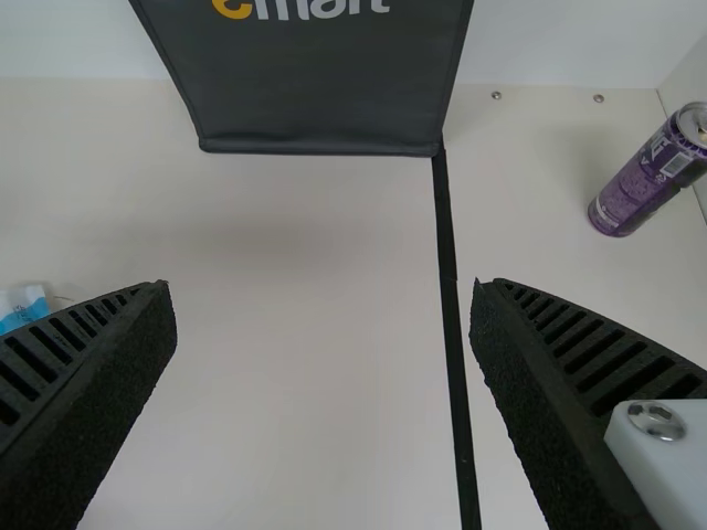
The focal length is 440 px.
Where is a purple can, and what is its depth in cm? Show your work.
Location: (668, 165)
Endpoints: (638, 153), (677, 192)
Size in the image = √((677 - 638)² + (192 - 153)²) = 55 px
Real size ≈ 5.1 cm
Depth = focal length · real size / size in the image = 440 · 5.1 / 55 = 40.8 cm
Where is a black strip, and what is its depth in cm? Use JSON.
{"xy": [443, 204], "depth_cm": 51.2}
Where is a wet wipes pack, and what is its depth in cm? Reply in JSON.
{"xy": [23, 304], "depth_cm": 45.1}
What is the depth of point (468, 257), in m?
0.48
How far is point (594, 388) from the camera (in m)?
0.07
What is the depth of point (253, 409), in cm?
41.0
